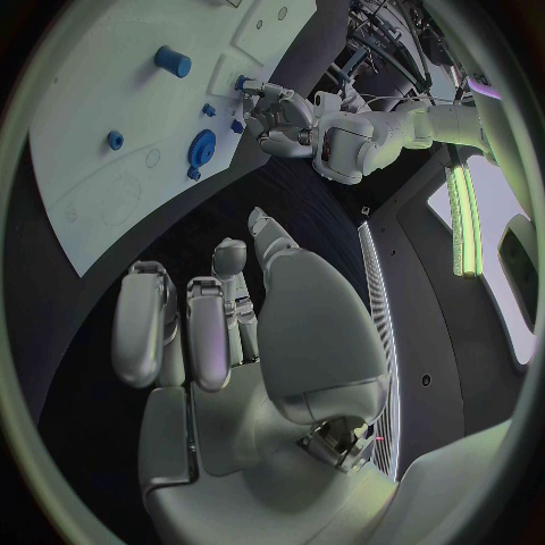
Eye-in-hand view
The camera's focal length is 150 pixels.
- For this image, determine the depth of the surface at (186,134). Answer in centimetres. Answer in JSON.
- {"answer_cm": 17.5}
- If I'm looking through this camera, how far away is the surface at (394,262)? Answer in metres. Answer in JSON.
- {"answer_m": 1.686}
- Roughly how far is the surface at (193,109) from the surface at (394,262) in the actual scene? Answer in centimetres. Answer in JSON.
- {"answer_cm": 239.2}
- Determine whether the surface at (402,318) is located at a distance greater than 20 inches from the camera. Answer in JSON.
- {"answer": true}
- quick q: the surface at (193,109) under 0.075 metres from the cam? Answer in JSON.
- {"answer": false}
